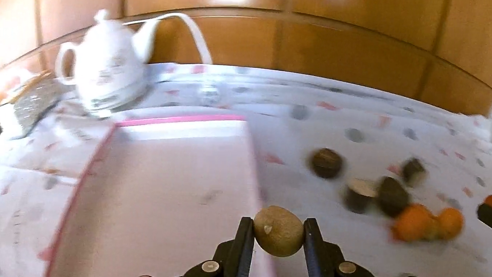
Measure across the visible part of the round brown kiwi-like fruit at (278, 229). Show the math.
True span ≈ 2.7 cm
Edge pixels: (278, 206), (278, 257)
Span in the image = 257 - 206 = 51 px
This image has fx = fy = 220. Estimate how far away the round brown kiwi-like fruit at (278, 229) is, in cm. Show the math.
Distance = focal length × true span / span in the image = 220 × 2.7 / 51 = 11.6 cm
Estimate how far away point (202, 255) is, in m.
0.167
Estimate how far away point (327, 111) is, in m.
0.357
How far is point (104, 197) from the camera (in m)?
0.189
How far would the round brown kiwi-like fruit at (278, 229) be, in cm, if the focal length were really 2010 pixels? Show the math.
Distance = focal length × true span / span in the image = 2010 × 2.7 / 51 = 106.4 cm
